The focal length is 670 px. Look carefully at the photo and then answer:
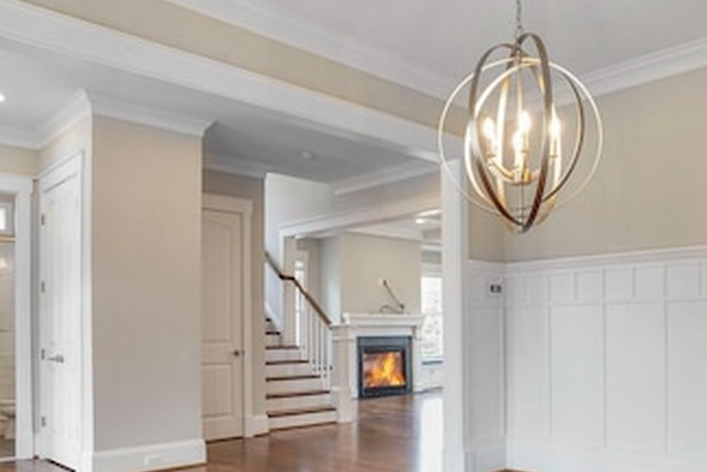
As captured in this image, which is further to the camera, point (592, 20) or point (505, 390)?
point (505, 390)

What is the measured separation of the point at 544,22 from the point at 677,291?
1969 millimetres

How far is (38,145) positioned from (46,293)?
4.63ft

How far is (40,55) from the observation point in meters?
3.69

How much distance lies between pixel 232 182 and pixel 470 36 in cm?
398

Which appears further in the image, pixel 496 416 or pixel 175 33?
pixel 496 416

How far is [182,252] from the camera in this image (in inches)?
239

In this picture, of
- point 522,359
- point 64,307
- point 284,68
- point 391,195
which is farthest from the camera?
point 391,195

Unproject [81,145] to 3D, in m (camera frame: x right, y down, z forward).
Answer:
(-2.05, -0.66, 5.95)

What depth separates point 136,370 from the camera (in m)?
5.70

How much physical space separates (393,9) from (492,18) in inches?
23.5

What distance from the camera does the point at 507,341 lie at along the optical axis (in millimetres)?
5351

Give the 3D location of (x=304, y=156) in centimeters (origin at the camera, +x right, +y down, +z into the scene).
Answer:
(-44, -80, 745)

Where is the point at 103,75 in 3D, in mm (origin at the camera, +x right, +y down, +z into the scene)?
(-1260, -813, 4024)

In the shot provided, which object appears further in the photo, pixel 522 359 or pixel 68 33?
pixel 522 359

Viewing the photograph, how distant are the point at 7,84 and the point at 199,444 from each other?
3.11m

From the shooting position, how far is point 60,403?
618 centimetres

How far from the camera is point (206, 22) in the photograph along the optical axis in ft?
13.7

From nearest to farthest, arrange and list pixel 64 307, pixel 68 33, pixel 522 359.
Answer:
pixel 68 33
pixel 522 359
pixel 64 307

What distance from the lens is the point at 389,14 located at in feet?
14.0

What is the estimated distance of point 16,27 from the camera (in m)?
3.52

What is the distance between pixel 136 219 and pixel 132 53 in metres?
2.28

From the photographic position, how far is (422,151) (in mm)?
5180
